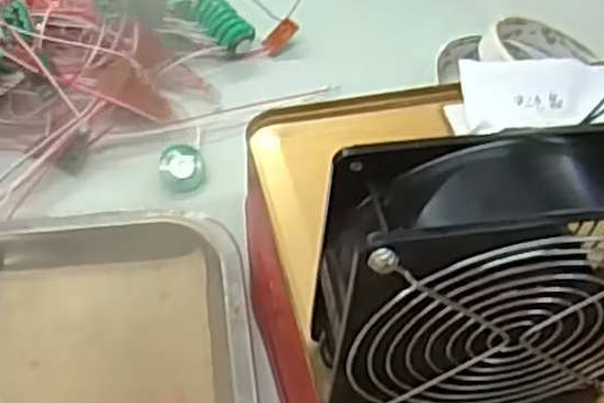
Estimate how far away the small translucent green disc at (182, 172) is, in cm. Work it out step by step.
Opposite edges: (182, 143), (182, 193)
True span: about 3.0 cm
Apparent span = 193 - 143 = 50 px
Focal length: about 780 px
Depth = focal length * true span / apparent span = 780 * 3.0 / 50 = 46.8 cm
